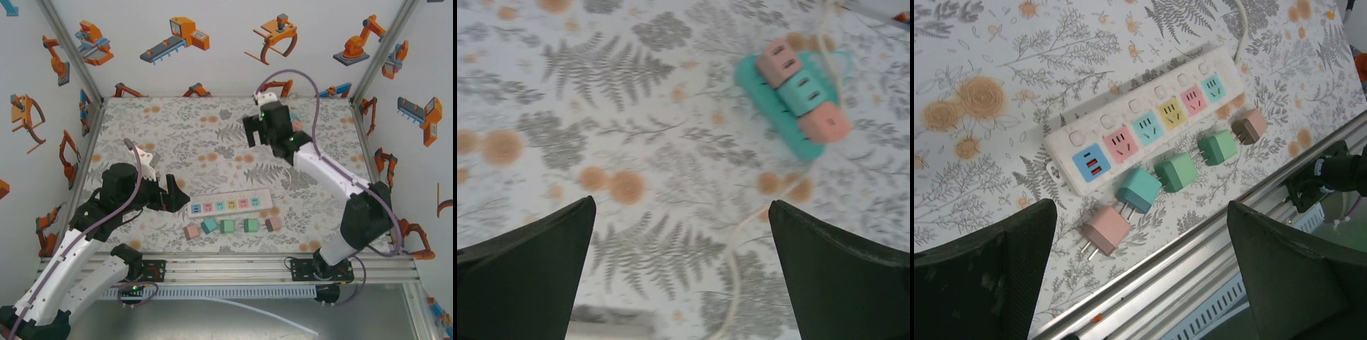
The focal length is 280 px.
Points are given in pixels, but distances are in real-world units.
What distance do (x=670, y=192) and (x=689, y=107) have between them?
0.358 ft

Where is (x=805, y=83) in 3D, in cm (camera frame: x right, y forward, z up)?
(12.7, 29.2, 9.0)

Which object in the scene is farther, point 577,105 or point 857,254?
point 577,105

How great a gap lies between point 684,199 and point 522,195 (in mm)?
184

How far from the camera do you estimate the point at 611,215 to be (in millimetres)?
322

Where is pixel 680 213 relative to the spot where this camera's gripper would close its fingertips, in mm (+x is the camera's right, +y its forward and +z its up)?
(-4, 185, -34)

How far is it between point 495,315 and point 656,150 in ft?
0.897

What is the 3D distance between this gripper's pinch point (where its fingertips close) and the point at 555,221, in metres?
0.065

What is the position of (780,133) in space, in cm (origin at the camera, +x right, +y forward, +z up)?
(12.3, 35.8, 4.6)

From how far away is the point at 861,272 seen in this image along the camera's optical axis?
72 millimetres

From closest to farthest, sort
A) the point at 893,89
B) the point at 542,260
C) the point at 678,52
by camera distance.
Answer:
the point at 542,260, the point at 678,52, the point at 893,89

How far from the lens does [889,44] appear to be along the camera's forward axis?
40.6cm

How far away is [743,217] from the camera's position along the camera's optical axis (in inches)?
13.58

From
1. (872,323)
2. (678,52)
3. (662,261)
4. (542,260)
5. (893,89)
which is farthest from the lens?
(893,89)

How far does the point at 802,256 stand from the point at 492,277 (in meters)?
0.102

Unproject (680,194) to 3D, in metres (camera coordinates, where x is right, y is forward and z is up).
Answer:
(-0.006, 0.337, -0.031)

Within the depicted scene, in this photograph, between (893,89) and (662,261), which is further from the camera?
(893,89)

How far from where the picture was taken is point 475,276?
2.53 inches

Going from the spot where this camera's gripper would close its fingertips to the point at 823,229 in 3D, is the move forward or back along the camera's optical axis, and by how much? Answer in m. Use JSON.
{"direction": "back", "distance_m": 0.050}

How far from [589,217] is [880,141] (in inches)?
16.08

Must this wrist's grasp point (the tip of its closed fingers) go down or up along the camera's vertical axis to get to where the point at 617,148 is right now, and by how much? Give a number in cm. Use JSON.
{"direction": "up", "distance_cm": 4.3}

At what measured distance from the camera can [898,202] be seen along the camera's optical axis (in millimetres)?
379

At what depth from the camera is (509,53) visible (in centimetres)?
32.7

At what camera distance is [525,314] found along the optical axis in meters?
0.085

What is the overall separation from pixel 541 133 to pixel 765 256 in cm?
30.6

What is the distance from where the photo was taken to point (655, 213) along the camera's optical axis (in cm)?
33.0

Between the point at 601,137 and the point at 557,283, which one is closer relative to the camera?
the point at 557,283
